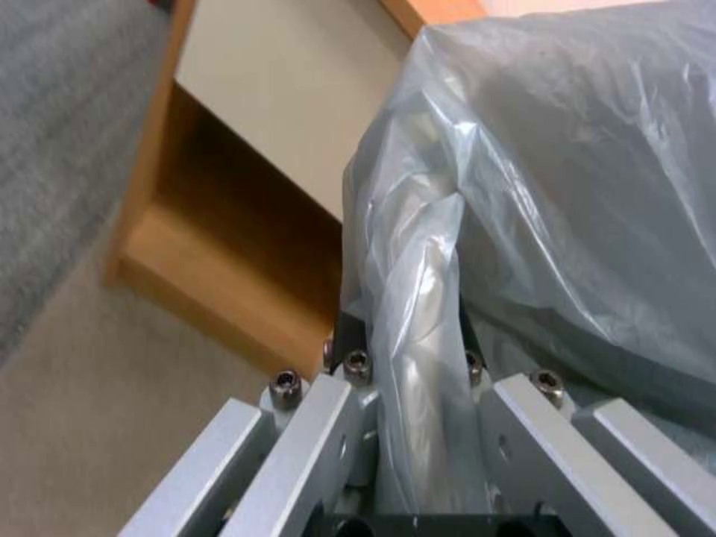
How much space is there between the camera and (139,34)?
68.5cm

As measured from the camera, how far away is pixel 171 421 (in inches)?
17.74

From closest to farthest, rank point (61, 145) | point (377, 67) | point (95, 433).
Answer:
1. point (377, 67)
2. point (95, 433)
3. point (61, 145)

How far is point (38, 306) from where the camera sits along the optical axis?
0.41 metres

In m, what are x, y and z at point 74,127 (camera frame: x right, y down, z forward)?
(-0.418, -0.156, 0.529)

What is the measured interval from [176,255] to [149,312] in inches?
2.89

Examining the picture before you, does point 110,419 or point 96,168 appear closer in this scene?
point 110,419

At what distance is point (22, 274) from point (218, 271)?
8.40 inches

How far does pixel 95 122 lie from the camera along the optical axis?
0.55 m

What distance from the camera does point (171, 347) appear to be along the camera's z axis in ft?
1.59

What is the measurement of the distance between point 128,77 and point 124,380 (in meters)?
0.42

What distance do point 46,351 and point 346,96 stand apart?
39.6 centimetres

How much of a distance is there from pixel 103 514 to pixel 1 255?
0.25 metres

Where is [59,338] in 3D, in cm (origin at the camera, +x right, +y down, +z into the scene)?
(-34.6, 6.0, 41.5)

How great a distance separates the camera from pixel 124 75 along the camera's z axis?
62.5 centimetres

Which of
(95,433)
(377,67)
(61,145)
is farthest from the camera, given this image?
(61,145)

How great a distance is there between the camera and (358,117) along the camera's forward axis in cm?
30.6

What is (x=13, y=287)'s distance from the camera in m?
0.41

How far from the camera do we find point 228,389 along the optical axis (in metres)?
0.51

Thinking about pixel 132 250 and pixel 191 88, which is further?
pixel 132 250

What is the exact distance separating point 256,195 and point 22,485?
391mm

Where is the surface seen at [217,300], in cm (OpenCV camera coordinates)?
(-18.9, 3.1, 48.5)

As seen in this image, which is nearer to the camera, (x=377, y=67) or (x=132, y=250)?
(x=377, y=67)
